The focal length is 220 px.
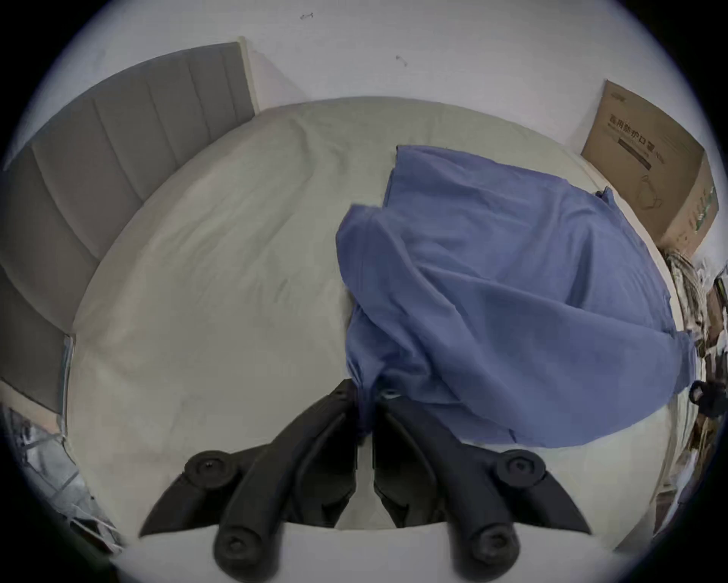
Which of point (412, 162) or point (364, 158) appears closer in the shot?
point (412, 162)

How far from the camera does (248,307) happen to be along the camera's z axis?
0.453ft

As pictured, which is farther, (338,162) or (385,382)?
(338,162)

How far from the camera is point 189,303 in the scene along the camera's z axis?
141 mm

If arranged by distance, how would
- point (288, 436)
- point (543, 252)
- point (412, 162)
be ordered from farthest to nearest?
1. point (412, 162)
2. point (543, 252)
3. point (288, 436)

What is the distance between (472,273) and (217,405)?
0.634ft

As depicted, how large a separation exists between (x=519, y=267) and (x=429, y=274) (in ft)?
0.279

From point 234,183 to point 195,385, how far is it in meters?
0.258

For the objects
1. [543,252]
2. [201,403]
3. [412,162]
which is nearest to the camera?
[201,403]

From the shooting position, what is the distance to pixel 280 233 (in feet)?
0.571

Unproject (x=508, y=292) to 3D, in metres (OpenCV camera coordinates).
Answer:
(0.099, 0.000, 0.128)

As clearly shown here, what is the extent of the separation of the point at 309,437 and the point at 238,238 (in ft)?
0.592

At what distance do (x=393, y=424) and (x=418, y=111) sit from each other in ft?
2.198

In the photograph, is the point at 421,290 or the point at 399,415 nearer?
the point at 399,415

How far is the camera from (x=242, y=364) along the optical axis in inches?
4.62

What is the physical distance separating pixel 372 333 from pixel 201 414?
125 millimetres

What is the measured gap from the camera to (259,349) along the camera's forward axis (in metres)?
0.123

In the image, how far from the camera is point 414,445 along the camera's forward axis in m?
0.059

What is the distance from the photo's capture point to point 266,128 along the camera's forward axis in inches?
15.39

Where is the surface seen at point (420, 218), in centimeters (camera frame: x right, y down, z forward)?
(4.8, -6.3, 17.4)

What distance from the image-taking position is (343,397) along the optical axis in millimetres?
89

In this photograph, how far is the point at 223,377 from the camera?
0.112 metres

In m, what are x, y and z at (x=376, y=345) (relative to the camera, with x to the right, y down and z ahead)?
(0.007, 0.031, 0.121)
